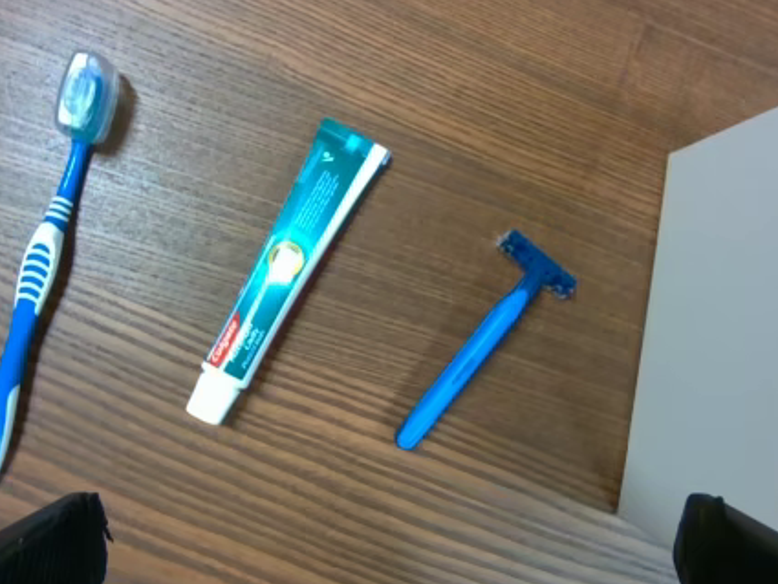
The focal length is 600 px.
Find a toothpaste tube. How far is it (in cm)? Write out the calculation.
Position in the image: (346, 158)
Opposite edges: (213, 424), (358, 134)
Apparent size = √((358 − 213)² + (424 − 134)²) = 324 px
True size ≈ 14.2 cm
Depth = focal length × true size / apparent size = 600 × 14.2 / 324 = 26.3 cm
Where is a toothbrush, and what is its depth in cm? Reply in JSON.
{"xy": [86, 101], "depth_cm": 23.7}
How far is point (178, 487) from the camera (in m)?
0.261
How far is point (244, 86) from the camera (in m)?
0.267
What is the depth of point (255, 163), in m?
0.267
